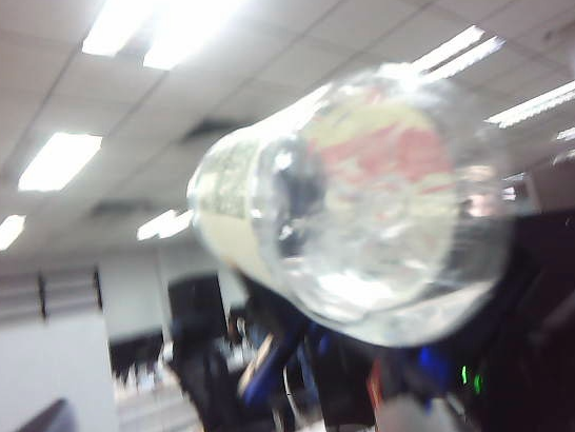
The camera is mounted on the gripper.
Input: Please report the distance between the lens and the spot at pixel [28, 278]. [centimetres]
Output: approx. 535.2 cm
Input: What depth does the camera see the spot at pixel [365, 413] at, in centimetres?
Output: approx. 111.5 cm
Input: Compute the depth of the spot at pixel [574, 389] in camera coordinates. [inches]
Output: approx. 10.7 in
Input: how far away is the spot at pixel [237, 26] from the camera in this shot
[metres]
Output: approx. 2.542 m
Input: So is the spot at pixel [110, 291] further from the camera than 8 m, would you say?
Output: no
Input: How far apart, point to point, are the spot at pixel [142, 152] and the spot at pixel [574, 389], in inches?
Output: approx. 152.2 in
